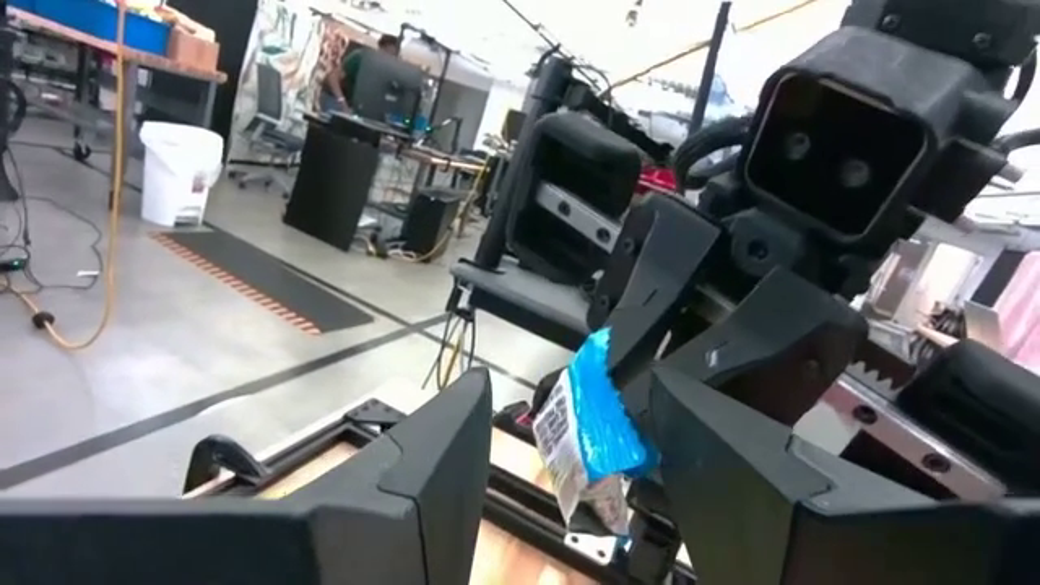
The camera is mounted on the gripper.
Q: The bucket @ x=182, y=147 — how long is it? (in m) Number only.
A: 0.64
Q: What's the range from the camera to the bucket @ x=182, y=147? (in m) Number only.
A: 3.32
